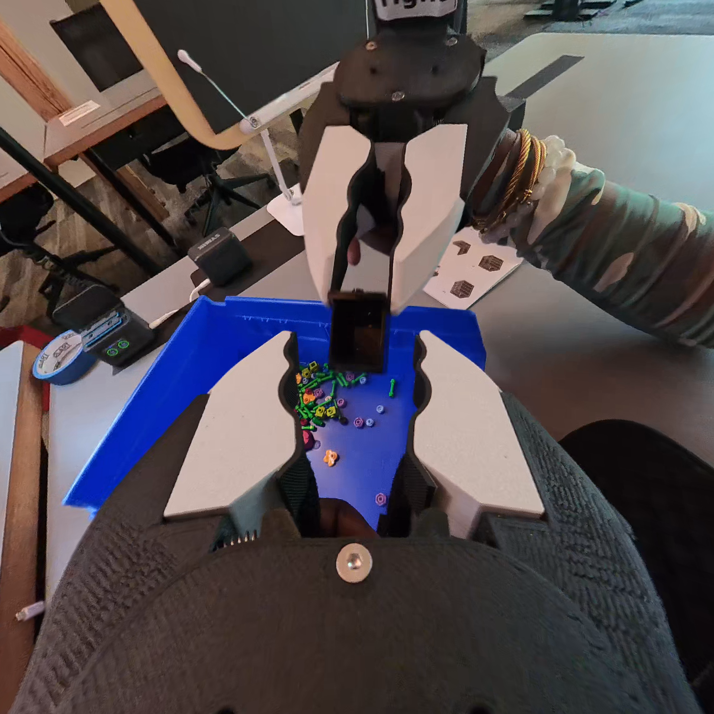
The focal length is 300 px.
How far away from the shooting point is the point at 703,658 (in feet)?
0.553

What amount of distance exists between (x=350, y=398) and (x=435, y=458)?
25.8 cm

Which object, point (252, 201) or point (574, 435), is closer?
point (574, 435)

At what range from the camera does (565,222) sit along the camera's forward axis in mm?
214

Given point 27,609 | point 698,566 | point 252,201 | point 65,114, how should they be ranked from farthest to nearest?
1. point 252,201
2. point 65,114
3. point 27,609
4. point 698,566

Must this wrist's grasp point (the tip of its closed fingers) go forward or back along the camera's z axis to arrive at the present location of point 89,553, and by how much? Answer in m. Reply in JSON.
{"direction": "back", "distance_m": 0.089}

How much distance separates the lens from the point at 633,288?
23.0 cm

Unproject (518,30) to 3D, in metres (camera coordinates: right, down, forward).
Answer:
(1.287, -2.601, 2.385)

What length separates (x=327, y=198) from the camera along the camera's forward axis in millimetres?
138

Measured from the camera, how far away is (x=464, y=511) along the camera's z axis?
2.48 inches

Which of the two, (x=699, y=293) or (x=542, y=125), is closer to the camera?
(x=699, y=293)

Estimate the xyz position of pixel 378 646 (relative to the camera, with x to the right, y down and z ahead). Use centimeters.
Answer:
(0.3, 3.9, 4.1)

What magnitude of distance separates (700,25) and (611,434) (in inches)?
122.47

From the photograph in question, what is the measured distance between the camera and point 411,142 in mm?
139

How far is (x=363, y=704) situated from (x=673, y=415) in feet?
1.092

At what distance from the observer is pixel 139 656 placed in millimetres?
40

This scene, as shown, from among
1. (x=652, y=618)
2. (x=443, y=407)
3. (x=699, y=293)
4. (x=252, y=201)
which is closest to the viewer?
(x=652, y=618)

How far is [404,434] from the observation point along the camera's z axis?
292mm

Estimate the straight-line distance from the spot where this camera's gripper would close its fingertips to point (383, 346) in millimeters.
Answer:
19

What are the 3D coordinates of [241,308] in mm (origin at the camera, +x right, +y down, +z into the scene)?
(-122, -51, 315)

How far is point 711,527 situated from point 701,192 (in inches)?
15.01

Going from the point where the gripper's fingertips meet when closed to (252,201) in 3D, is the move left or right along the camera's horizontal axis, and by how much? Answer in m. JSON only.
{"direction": "left", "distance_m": 0.721}

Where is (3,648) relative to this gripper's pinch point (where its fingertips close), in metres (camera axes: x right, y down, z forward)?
(-0.307, 0.263, 0.117)

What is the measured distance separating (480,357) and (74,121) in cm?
200.3

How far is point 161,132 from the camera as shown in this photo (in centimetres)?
129.6

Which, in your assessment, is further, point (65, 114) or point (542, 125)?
point (65, 114)

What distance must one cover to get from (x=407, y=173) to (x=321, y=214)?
0.044m
